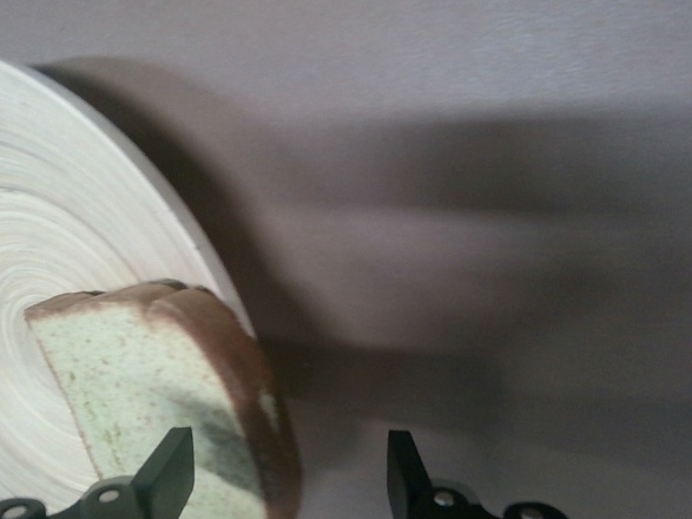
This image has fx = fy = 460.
* **sideways offset of the bread at x=149, y=359 from fingertips (millimetres; count right as positive):** -52
* **range to the plate at x=57, y=207 from gripper tips (millimetres):** 151
* **Image-frame vertical shift to point the gripper at the bread at x=149, y=359:** up
